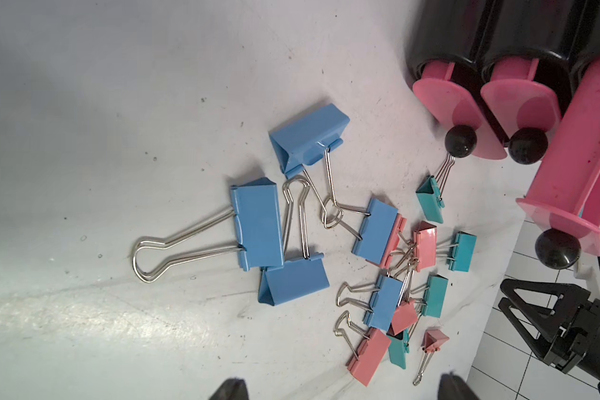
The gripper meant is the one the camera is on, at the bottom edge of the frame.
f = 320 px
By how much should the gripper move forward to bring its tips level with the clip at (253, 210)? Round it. Roughly 10 cm.
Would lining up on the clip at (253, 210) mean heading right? No
